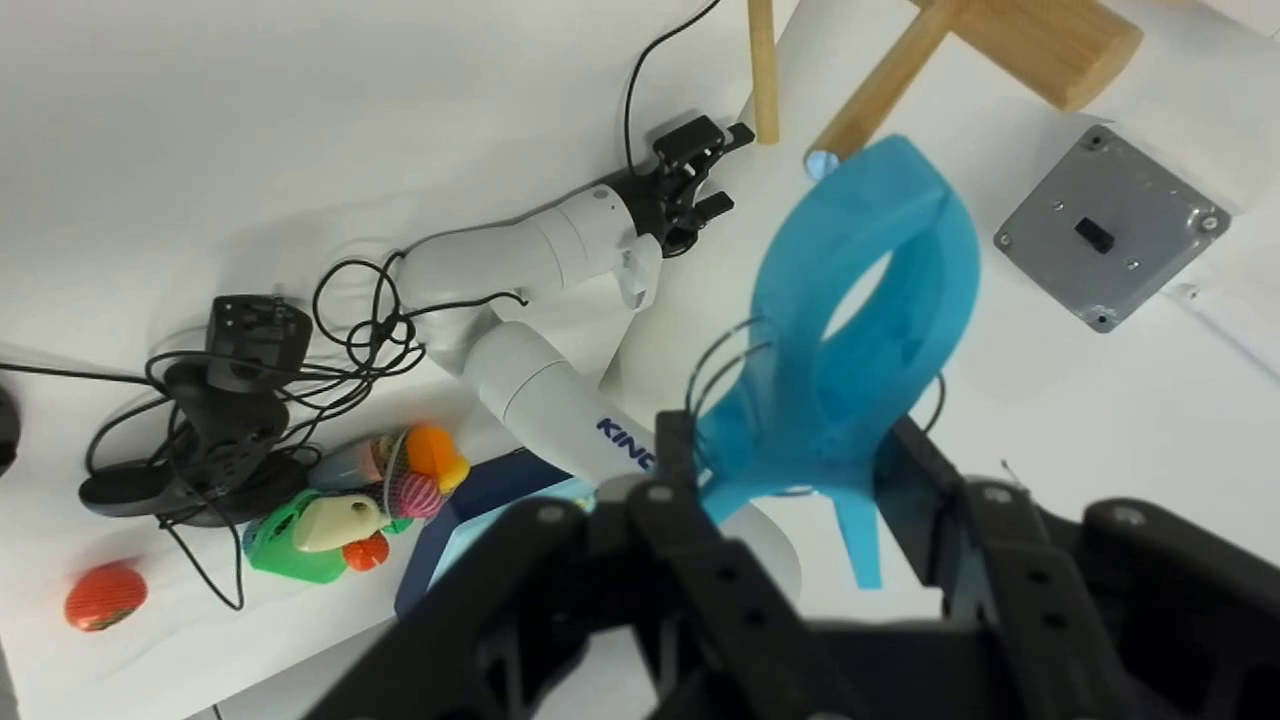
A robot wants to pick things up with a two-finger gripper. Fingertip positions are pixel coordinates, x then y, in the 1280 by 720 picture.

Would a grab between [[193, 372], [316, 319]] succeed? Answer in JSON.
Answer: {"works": true}

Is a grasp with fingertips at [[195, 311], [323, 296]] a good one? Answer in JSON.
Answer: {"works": false, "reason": "misses"}

